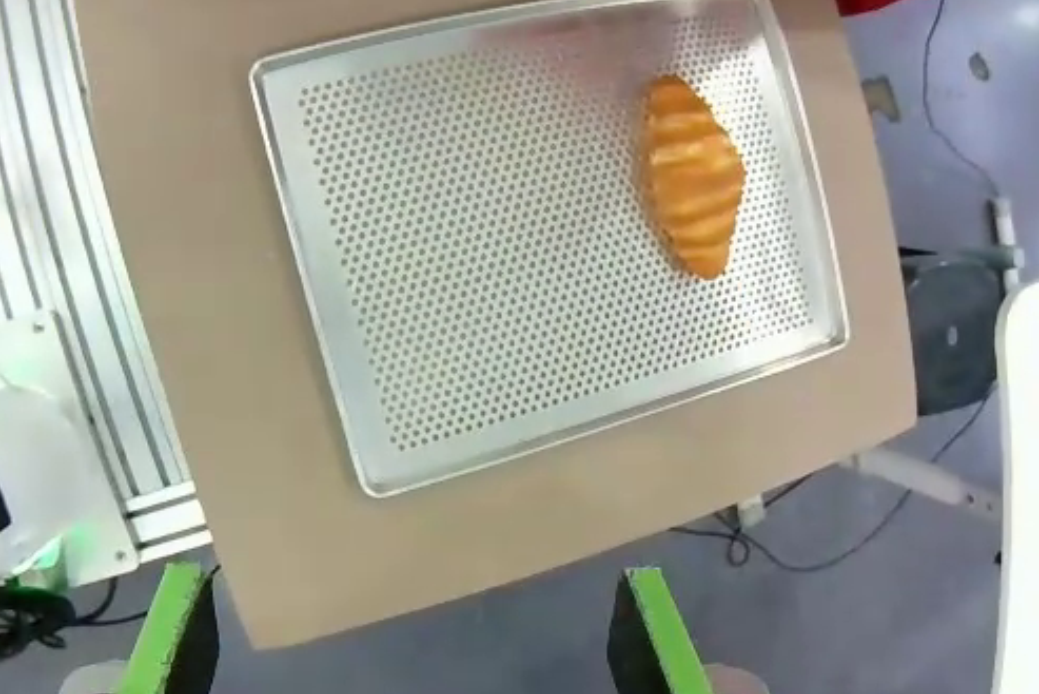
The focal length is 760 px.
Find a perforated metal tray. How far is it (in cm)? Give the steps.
Position in the image: (504, 313)
Edge pixels: (503, 9), (611, 424)
Apparent span = sqrt((611 - 503)^2 + (424 - 9)^2) = 429 px
Real span ≈ 30.8 cm
Depth = focal length * real span / apparent span = 760 * 30.8 / 429 = 54.6 cm
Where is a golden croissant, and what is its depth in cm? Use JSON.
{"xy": [692, 171], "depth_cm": 48.7}
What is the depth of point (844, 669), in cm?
165.8
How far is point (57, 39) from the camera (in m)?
0.58
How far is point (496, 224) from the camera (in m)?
0.52
